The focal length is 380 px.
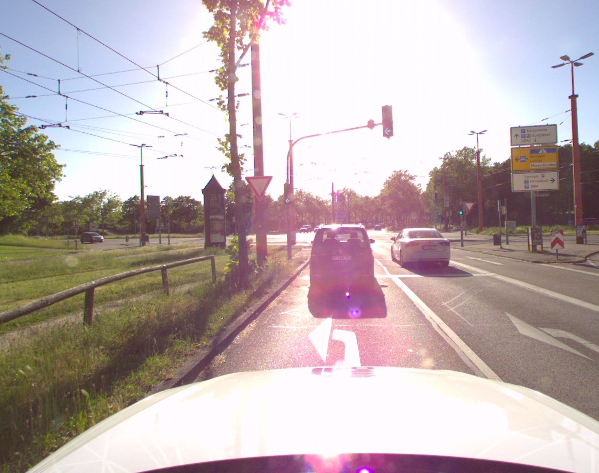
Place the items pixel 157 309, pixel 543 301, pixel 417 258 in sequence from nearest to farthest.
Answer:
1. pixel 157 309
2. pixel 543 301
3. pixel 417 258

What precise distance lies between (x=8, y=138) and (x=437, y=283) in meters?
27.9

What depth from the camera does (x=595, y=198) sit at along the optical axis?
174 feet

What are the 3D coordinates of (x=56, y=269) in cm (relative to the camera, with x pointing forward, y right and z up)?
(1538, -898, -121)

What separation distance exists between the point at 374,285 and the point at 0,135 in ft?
84.5

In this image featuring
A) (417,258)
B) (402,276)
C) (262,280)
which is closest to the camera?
(262,280)

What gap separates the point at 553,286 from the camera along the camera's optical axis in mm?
8671

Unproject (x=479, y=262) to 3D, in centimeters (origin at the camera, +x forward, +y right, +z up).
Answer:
(1476, 727, -106)

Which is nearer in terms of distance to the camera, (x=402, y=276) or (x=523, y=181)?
(x=402, y=276)

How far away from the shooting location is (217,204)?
27.9 m

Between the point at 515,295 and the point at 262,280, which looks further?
the point at 262,280

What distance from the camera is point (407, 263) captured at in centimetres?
1371

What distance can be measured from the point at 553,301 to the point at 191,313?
6.63 metres

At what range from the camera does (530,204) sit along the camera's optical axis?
207 feet

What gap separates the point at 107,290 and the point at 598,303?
10.7 meters

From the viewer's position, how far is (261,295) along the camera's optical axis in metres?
8.10

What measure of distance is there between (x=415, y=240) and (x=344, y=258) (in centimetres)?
472

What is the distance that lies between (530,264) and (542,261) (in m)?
0.94

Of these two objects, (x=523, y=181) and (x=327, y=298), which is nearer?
(x=327, y=298)

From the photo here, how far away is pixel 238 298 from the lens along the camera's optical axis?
758 cm

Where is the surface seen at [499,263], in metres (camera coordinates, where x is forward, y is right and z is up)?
(14.10, 7.73, -1.05)

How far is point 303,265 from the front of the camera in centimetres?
1446

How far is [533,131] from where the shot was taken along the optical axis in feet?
58.4
